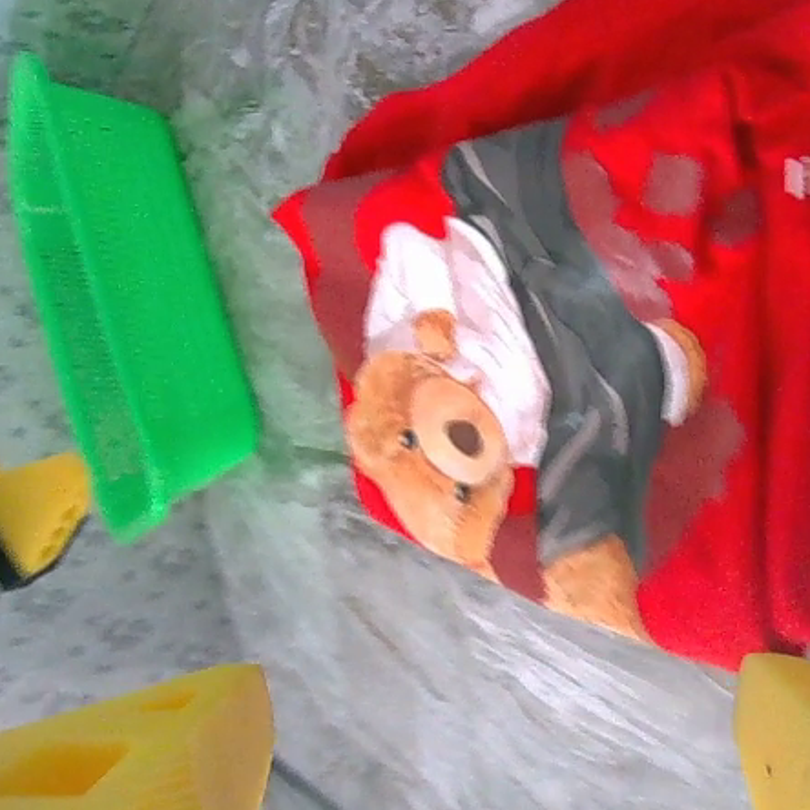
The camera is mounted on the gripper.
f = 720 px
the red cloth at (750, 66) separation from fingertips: 16.7 centimetres.
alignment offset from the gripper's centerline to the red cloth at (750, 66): 6.5 centimetres to the right / 7.8 centimetres up.
